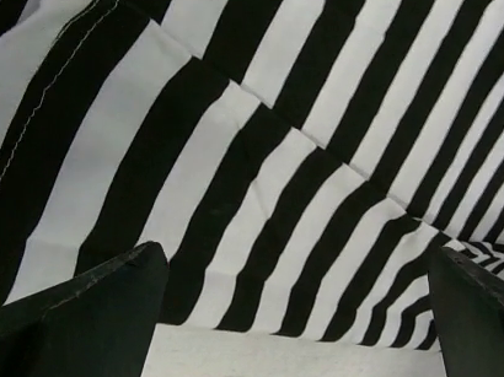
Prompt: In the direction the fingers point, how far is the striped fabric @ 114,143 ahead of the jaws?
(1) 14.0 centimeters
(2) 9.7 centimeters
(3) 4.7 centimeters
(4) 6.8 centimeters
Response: 3

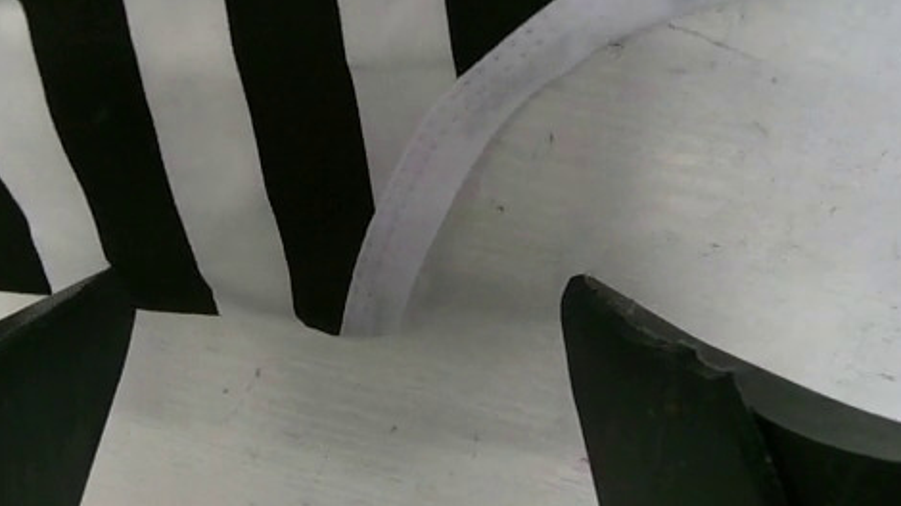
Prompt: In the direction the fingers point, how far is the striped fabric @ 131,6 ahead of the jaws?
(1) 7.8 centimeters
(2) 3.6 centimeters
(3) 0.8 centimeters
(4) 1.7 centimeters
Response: 2

